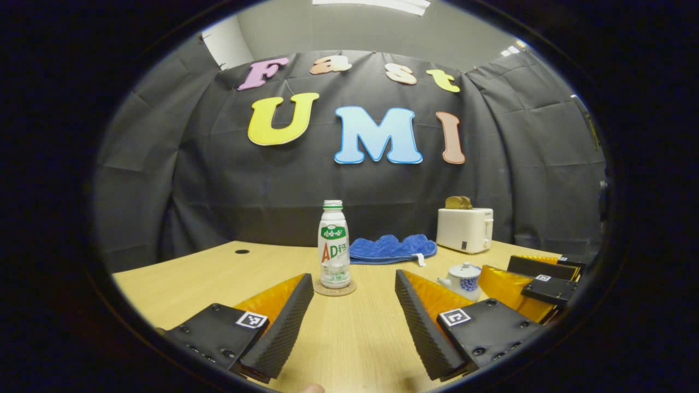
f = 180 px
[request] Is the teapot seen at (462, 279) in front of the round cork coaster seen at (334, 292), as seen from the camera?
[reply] yes
